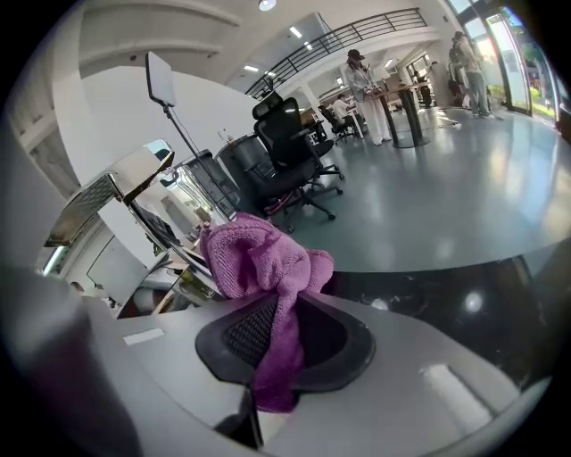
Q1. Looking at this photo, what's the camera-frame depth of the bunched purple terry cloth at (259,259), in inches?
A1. It's about 4.0 inches away.

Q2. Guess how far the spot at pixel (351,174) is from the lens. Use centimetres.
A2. 148.7 centimetres from the camera.

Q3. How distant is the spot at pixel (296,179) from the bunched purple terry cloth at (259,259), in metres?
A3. Close to 0.876 metres.

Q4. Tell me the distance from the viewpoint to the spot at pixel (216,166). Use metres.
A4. About 1.062 metres from the camera.

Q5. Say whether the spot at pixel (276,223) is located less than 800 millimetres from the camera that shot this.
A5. No.

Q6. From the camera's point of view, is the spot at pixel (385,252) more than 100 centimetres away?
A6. No.

